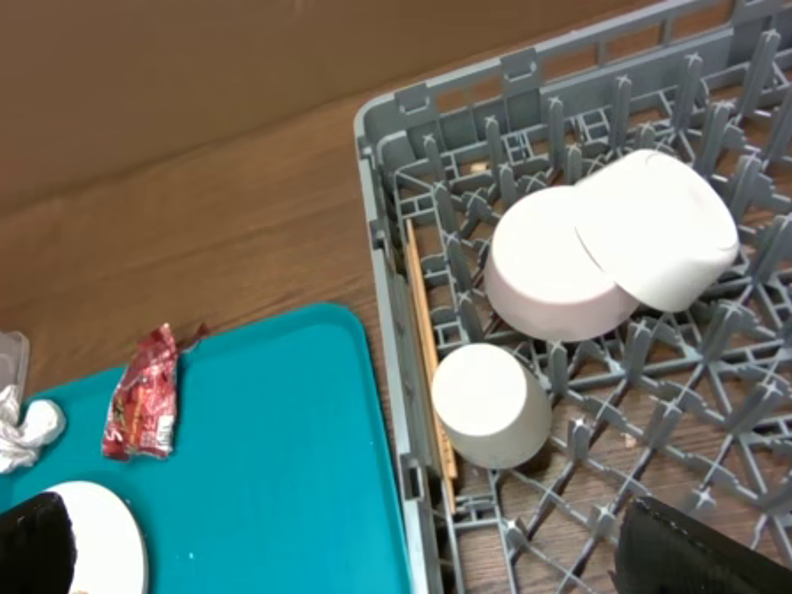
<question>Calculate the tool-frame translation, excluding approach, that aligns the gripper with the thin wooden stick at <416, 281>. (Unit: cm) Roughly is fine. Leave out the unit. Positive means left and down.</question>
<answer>-6, 11</answer>
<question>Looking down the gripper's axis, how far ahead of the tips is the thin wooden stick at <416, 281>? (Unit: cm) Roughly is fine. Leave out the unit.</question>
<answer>40</answer>
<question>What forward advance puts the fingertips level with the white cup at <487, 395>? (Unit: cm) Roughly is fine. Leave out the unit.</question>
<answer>22</answer>
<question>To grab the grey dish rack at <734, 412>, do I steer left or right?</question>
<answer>right</answer>
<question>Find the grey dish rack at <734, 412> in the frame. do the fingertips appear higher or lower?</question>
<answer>Lower.</answer>
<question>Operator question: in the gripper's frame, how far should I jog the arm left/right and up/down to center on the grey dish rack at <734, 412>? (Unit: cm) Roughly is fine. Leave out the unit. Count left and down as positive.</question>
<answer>-26, 14</answer>
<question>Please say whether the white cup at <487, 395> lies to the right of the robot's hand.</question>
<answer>Yes.</answer>
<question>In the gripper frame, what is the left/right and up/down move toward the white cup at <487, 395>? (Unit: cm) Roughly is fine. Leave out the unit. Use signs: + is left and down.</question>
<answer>-8, 11</answer>
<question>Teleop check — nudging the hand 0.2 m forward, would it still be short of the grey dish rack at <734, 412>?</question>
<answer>Yes.</answer>
